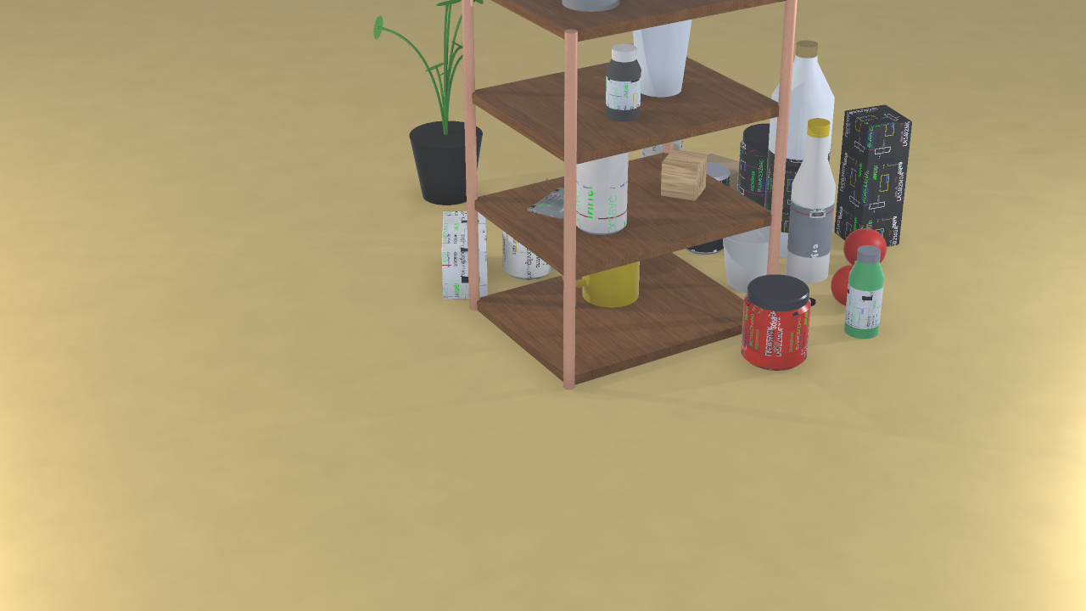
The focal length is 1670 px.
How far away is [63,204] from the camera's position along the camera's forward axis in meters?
2.60

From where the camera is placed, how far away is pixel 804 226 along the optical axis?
2.32m

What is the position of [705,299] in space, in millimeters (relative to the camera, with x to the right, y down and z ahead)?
(222, -9, 2283)

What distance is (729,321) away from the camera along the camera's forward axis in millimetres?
2227

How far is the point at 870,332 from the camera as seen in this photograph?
2.21 m

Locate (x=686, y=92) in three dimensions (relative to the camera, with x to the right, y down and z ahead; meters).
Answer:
(0.184, -0.273, 2.140)

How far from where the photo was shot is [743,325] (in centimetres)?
214.3

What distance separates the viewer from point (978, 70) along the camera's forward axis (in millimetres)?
3130

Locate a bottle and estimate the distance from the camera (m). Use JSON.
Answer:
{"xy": [812, 209], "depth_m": 2.302}

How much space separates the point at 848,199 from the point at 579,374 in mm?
580

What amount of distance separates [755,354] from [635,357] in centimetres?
15.4

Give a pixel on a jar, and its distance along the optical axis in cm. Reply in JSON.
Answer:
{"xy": [775, 322], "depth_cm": 209.9}

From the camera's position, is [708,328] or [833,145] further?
[833,145]

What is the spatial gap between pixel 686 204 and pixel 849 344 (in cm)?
28.3

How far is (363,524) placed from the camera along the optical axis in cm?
183.9

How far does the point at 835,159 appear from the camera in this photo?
2751 mm

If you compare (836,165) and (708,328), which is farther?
(836,165)

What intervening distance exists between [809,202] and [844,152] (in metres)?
0.17

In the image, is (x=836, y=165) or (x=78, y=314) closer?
(x=78, y=314)
